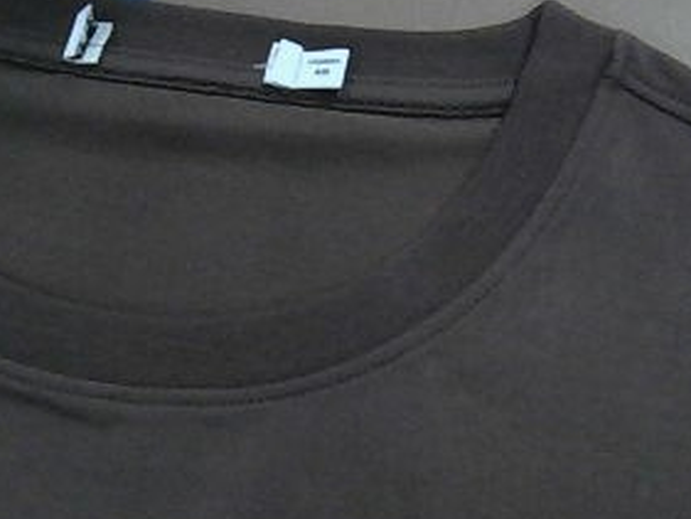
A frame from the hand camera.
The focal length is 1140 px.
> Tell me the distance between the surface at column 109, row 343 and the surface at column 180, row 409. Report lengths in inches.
0.9
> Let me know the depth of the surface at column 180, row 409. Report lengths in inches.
9.4
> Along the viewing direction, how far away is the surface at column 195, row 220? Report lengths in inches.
10.3
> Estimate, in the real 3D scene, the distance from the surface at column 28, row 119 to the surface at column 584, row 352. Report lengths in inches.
5.6
